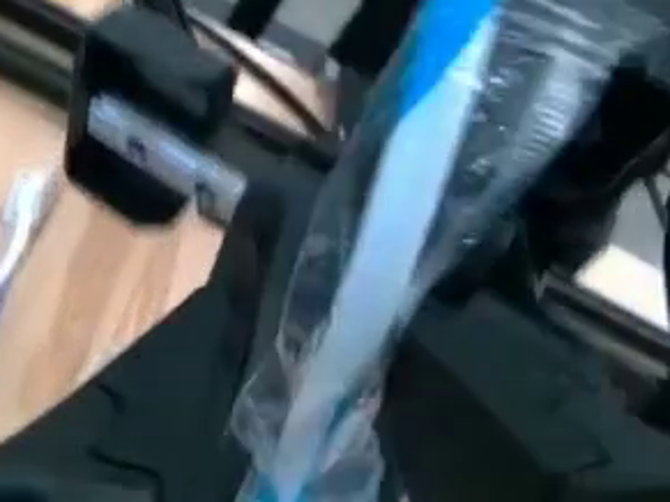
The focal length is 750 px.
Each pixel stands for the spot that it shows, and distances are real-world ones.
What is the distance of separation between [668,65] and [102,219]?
0.346 meters

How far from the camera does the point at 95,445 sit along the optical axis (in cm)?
6.0

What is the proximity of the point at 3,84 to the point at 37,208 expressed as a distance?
10.0 cm

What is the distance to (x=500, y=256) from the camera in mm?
163

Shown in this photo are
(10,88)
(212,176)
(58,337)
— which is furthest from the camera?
(10,88)

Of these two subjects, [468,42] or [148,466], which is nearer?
[148,466]

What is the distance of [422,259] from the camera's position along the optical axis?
0.099 meters

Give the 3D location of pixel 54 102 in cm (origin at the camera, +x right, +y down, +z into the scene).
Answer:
(-17.7, -9.3, 44.6)

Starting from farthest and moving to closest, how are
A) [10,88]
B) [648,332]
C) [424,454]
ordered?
1. [648,332]
2. [10,88]
3. [424,454]

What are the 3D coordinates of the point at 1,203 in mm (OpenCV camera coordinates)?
(-181, -25, 384)

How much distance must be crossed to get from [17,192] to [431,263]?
1.129ft

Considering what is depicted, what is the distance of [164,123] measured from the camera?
16.9cm

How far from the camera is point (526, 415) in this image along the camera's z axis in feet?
0.235

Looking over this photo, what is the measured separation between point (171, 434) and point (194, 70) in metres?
0.107

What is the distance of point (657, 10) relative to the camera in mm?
128

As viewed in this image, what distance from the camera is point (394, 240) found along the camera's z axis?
3.73 inches

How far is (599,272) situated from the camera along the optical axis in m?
0.679

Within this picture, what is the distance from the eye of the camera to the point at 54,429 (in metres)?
0.063

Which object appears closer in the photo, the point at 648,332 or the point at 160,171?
the point at 160,171

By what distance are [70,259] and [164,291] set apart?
2.20 inches

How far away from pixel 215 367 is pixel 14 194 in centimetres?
34.6

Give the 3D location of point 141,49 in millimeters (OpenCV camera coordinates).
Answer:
(-41, -43, 152)

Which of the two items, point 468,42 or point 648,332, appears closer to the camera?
point 468,42
